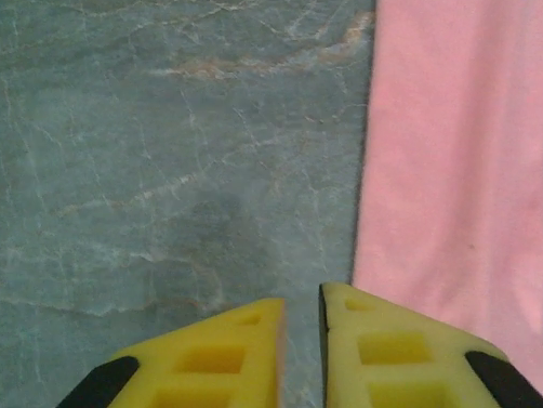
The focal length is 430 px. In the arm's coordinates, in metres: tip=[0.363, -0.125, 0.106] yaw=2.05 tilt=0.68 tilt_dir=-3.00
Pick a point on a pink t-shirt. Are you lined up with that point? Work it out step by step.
Pink t-shirt: pixel (497, 105)
Spot straight below the gripper: (249, 268)
Error right in the image ≈ 0.125 m
Error up in the image ≈ 0.077 m
Image right, in the arm's axes = (cos(yaw), sin(yaw)) = (cos(2.05), sin(2.05)) = (-0.461, 0.887)
Image up, in the arm's axes = (-sin(yaw), cos(yaw)) = (-0.887, -0.461)
Move = error right × image right + error up × image up = 0.125 × (-0.461, 0.887) + 0.077 × (-0.887, -0.461) = (-0.126, 0.075) m
Target = tip + move = (0.363, -0.125) + (-0.126, 0.075) = (0.237, -0.050) m
Distance to move = √((-0.126)² + 0.075²) = 0.147 m
Lined up (within 0.02 m)? 0.147 ≥ 0.02, so no
